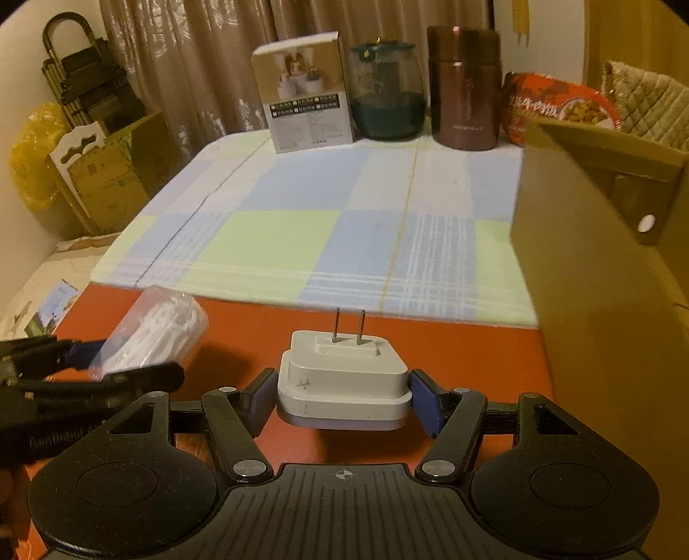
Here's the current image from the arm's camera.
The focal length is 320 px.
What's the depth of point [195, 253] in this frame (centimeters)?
About 34.6 cm.

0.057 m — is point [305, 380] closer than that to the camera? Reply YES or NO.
NO.

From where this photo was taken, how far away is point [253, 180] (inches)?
About 17.3 in.

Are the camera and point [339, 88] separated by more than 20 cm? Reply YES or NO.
YES.

